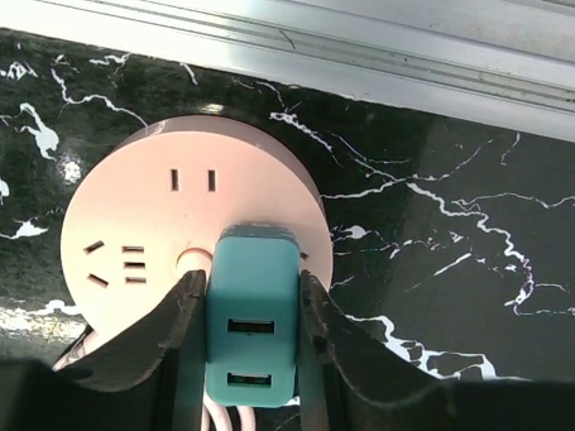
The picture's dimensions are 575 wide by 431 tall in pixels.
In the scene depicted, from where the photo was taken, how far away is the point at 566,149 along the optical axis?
0.199 m

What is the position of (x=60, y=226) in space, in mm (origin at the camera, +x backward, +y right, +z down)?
(-202, -96, 5)

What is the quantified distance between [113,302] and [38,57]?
9.6 cm

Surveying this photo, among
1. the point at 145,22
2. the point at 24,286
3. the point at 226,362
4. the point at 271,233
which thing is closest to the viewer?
the point at 226,362

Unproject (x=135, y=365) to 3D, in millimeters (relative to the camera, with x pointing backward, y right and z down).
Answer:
(-79, -25, 25)

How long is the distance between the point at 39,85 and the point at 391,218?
148 millimetres

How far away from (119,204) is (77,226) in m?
0.018

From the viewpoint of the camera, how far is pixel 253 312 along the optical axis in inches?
5.10

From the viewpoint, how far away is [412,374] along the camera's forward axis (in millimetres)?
78

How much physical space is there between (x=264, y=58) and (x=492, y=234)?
0.387ft

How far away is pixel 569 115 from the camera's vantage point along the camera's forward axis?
195 millimetres

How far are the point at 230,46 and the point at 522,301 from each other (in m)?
0.166

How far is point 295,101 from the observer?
0.188m

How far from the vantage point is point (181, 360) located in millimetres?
93

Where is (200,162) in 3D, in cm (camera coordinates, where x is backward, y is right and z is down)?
(-16.4, -2.9, -1.8)

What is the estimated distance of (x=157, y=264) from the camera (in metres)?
0.176

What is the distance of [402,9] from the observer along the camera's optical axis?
0.184 metres

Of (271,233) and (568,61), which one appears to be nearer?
(271,233)

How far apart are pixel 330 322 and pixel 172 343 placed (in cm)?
3.4

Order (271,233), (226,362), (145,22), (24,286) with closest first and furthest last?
(226,362) < (271,233) < (145,22) < (24,286)

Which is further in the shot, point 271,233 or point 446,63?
point 446,63

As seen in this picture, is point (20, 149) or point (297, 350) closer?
point (297, 350)

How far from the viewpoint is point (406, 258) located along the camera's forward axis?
21.3 centimetres
